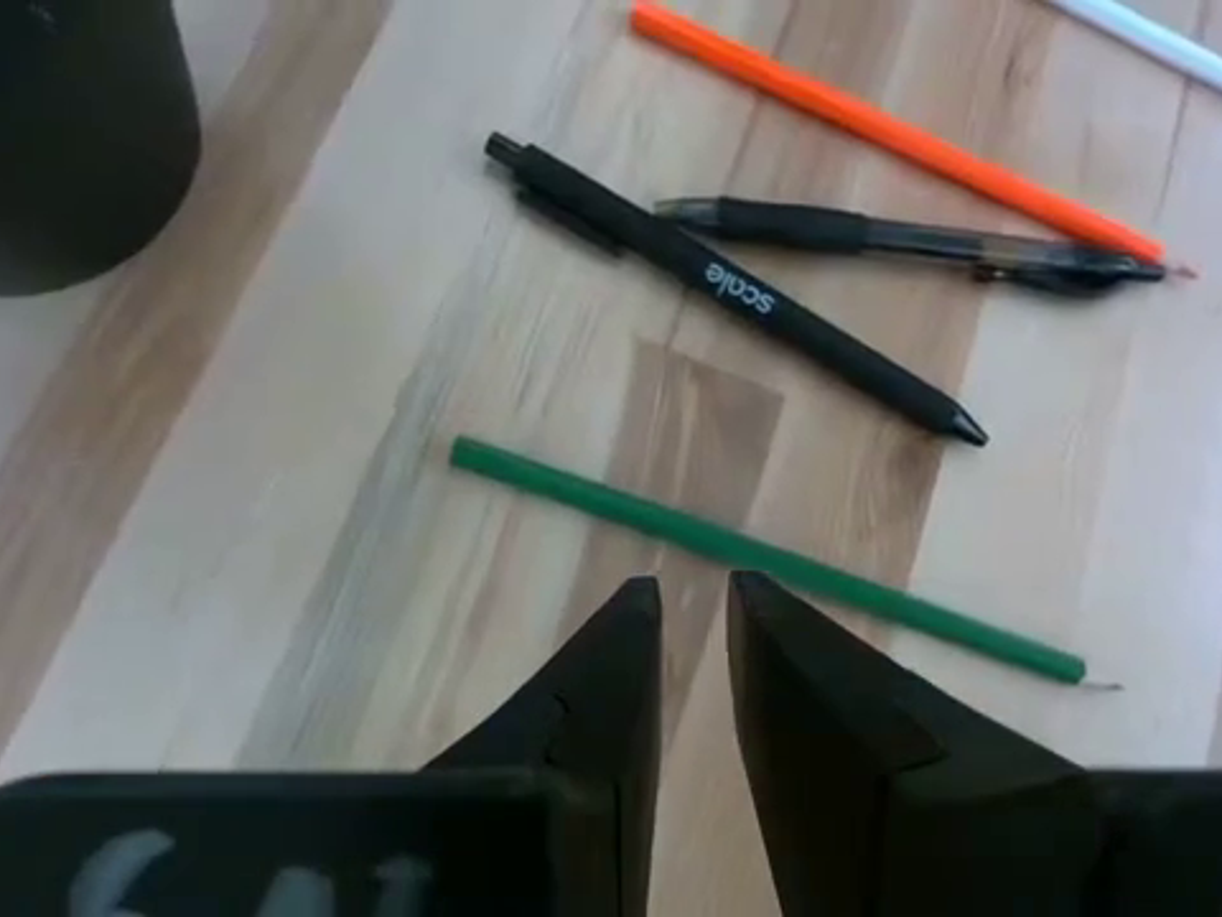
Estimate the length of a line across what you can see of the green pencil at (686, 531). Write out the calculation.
True size ≈ 16.4 cm
Edge pixels: (454, 447), (1084, 676)
Size in pixels = √((1084 - 454)² + (676 - 447)²) = 670 px
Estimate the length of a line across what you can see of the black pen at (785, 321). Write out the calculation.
True size ≈ 14.6 cm
Edge pixels: (487, 151), (987, 436)
Size in pixels = √((987 - 487)² + (436 - 151)²) = 576 px
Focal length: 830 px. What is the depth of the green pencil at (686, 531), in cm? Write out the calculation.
Depth = focal length · true size / size in pixels = 830 · 16.4 / 670 = 20.3 cm
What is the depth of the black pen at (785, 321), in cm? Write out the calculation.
Depth = focal length · true size / size in pixels = 830 · 14.6 / 576 = 21.0 cm
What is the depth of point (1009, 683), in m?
0.203
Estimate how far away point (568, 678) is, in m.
0.075
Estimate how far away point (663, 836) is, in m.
0.184
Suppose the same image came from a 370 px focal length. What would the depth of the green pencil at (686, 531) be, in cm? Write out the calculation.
Depth = focal length · true size / size in pixels = 370 · 16.4 / 670 = 9.1 cm
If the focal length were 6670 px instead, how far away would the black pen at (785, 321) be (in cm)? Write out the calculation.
Depth = focal length · true size / size in pixels = 6670 · 14.6 / 576 = 169.1 cm
